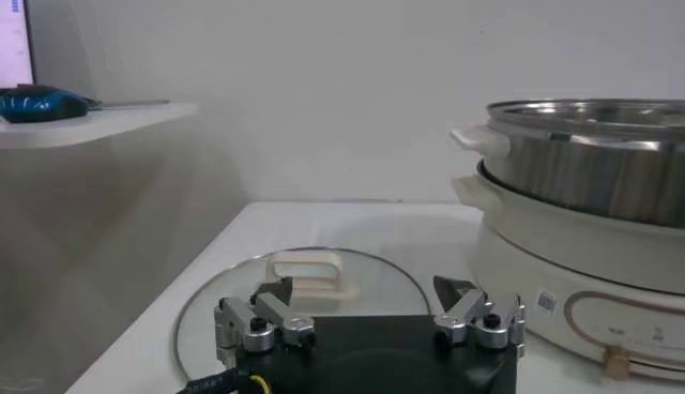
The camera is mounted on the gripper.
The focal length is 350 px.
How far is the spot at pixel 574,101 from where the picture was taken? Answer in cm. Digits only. 47.5
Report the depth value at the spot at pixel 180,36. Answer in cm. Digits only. 65.6
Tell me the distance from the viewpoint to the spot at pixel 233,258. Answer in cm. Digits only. 52.8
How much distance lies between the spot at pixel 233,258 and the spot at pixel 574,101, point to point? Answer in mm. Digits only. 531
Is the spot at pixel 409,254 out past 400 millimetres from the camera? yes
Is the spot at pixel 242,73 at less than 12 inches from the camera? no
